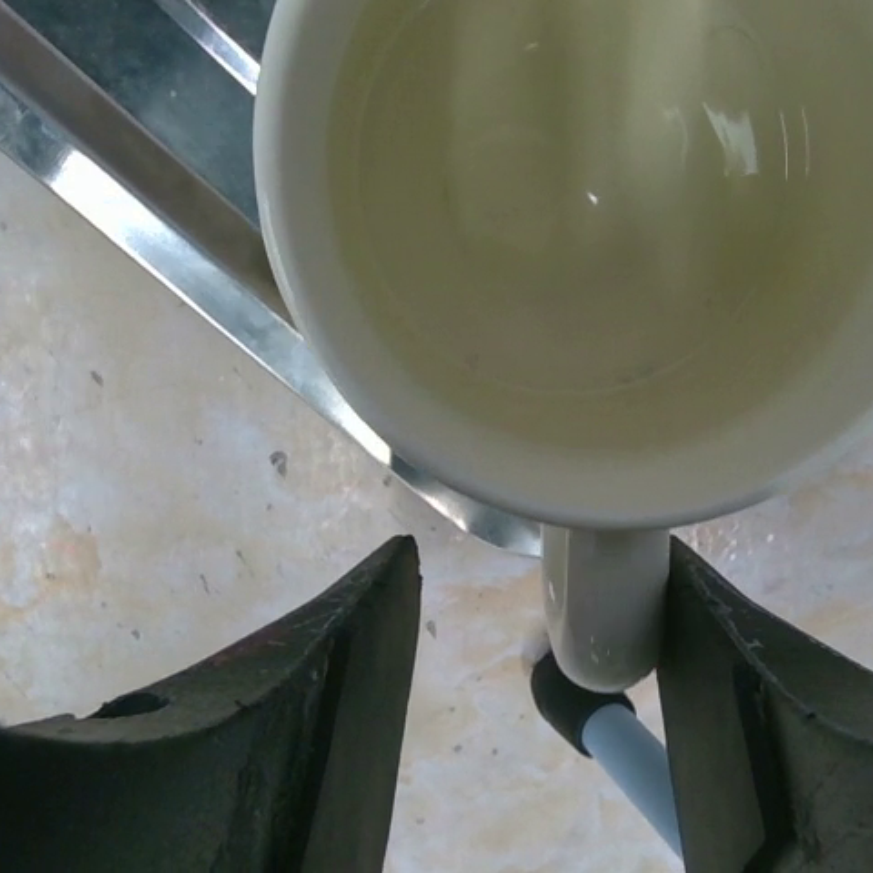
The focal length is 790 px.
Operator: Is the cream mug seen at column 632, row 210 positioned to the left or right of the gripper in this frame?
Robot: right
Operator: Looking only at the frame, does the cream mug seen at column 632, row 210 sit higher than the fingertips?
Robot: yes
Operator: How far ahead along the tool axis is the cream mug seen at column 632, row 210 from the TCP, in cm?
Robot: 2.3
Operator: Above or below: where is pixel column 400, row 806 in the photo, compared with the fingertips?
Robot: below
